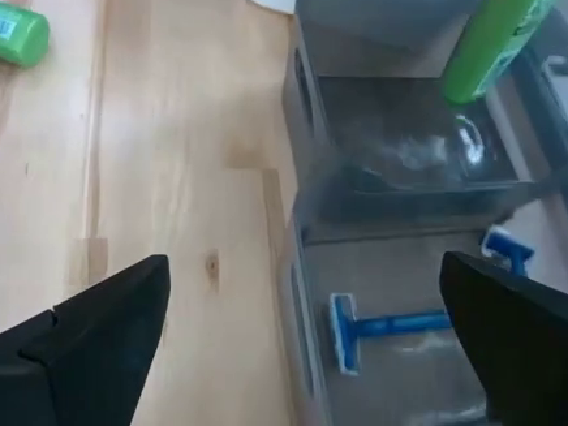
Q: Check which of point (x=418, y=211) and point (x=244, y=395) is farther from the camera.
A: point (x=418, y=211)
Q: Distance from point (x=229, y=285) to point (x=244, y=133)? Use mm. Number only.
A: 110
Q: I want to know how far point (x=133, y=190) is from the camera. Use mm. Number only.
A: 267
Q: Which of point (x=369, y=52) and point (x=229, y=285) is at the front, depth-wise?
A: point (x=229, y=285)
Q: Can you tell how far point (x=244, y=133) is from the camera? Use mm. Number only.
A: 301
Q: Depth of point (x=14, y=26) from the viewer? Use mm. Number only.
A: 266
